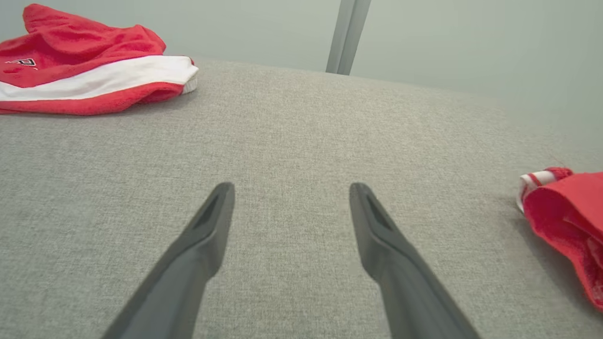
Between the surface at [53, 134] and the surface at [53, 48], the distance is 5.0 inches.
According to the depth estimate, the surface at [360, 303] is 6.8 inches from the camera.
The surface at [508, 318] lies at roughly 7.2 inches from the camera.
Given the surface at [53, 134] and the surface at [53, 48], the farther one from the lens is the surface at [53, 48].
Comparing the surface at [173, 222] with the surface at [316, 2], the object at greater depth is the surface at [316, 2].
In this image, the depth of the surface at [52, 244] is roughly 6.3 inches.
